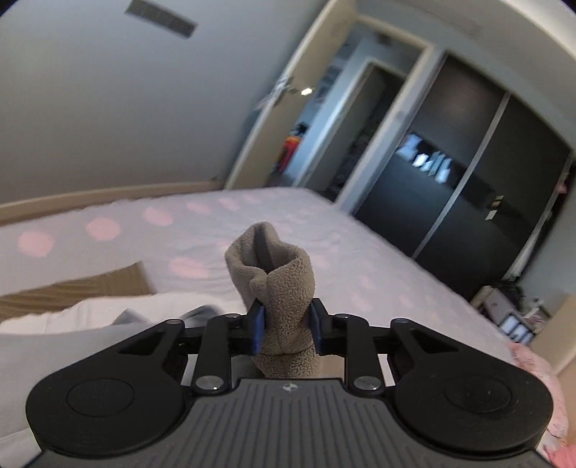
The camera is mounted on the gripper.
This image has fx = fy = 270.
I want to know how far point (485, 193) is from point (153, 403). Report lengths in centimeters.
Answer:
I get 263.4 cm.
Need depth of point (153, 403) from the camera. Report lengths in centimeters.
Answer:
It's 4.7 cm away.
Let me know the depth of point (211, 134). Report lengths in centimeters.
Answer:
I'd say 166.7 cm.
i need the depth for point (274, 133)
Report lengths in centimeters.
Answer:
Around 218.7 cm.
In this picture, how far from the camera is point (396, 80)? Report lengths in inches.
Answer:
It's about 126.2 in away.
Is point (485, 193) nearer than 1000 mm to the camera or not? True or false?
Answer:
False.
